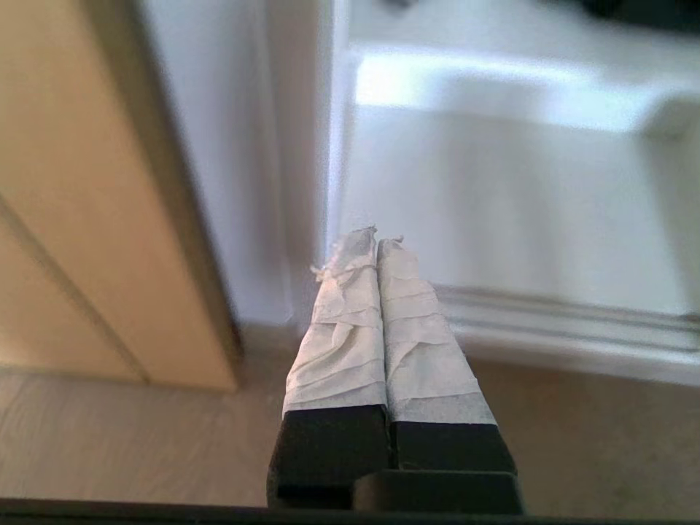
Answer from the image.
Is the separation between the beige wooden panel @ (4, 189) and the camera under 20 inches? (yes/no)
yes
dist point (658, 134) to the beige wooden panel @ (4, 189) in inches? Roughly is fine. Tell me briefly.
My estimate is 52 inches.
Tell me the distance from the viewpoint to point (195, 75). Report lengths in inches. Roughly is fine. Tell me briefly.
Somewhere near 16 inches.
What depth does the camera see point (658, 134) at in inches? Roughly is fine. Tell me briefly.
It's 46 inches away.
